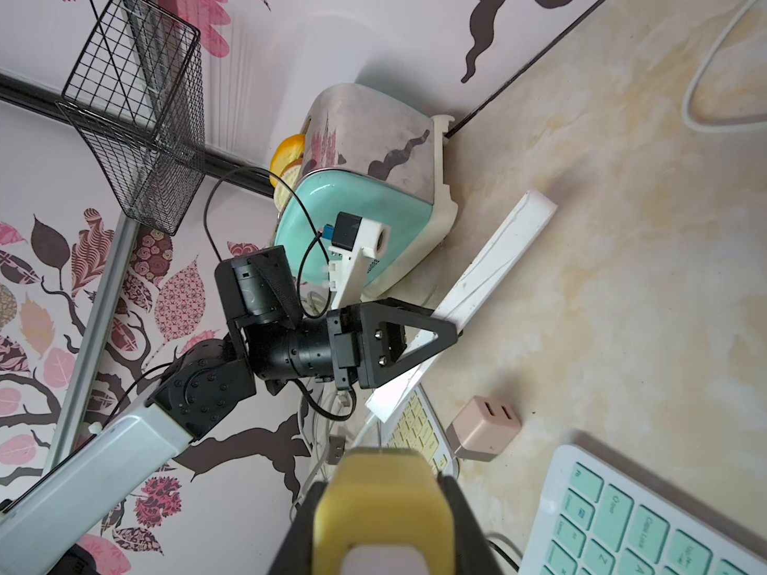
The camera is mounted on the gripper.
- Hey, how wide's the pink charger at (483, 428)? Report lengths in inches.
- 2.2 inches
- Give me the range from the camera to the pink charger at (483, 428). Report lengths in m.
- 0.270 metres
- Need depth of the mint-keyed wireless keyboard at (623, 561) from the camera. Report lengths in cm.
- 19.2 centimetres
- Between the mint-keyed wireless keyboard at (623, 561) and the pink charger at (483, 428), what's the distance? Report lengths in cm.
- 10.3 centimetres
